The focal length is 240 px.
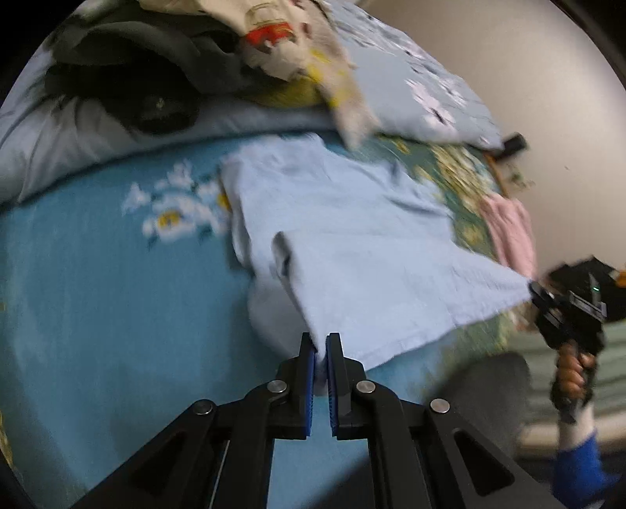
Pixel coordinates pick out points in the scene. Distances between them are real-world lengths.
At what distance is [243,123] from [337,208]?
6.13 inches

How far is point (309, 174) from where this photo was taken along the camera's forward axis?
10.28 inches

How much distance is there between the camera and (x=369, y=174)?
0.986 feet

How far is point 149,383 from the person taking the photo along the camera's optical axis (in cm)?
14.2

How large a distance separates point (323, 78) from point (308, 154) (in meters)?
0.110

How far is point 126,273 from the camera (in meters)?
0.153

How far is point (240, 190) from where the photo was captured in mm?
211

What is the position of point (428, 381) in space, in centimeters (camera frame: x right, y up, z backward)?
(14.9, -14.3, -27.4)

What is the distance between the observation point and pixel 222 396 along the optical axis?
167mm

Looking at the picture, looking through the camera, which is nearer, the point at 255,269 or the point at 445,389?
the point at 255,269

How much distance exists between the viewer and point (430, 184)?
1.252 ft

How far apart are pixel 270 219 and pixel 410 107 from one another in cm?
39.1

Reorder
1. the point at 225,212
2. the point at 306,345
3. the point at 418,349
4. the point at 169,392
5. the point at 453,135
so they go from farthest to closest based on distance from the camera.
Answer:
the point at 453,135
the point at 418,349
the point at 225,212
the point at 169,392
the point at 306,345

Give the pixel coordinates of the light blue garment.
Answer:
[352,243]

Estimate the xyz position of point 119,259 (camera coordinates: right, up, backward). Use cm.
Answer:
(-16.4, 1.3, -15.1)

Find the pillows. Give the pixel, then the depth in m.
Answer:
[411,78], 0.401 m

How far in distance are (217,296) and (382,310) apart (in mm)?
133

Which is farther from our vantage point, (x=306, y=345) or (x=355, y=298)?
(x=355, y=298)

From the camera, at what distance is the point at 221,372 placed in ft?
0.569
